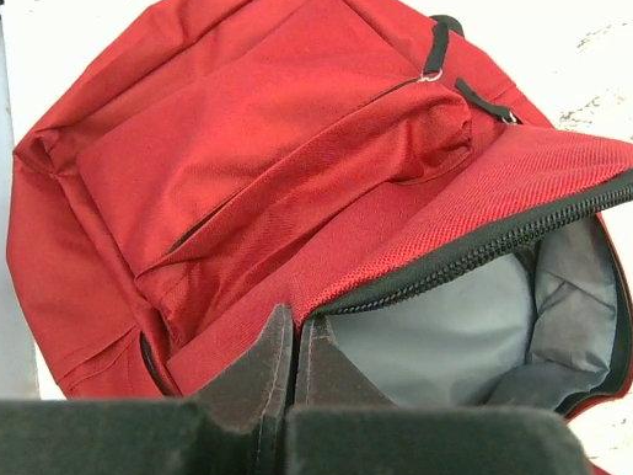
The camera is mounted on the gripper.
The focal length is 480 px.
Please give distance of the surface at 137,383 from the surface at 271,207. Report lengths in mm.
Answer: About 151 millimeters.
depth of the surface at 521,384
Report lengths in mm.
Answer: About 280 millimeters.
How far into the scene is the surface at 285,137, counting from the camera, in mm?
Answer: About 329 millimeters.
Which sits closer to the camera, the surface at 256,263 or the surface at 320,355, in this frame?
Answer: The surface at 320,355.
